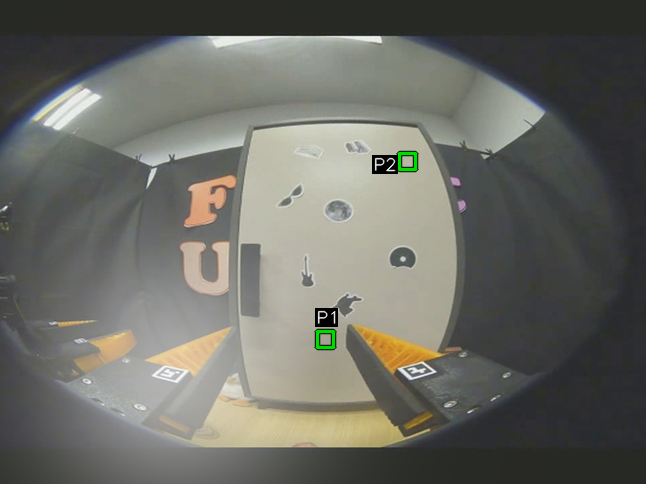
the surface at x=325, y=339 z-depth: 29.1 cm
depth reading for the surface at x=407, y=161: 32.8 cm
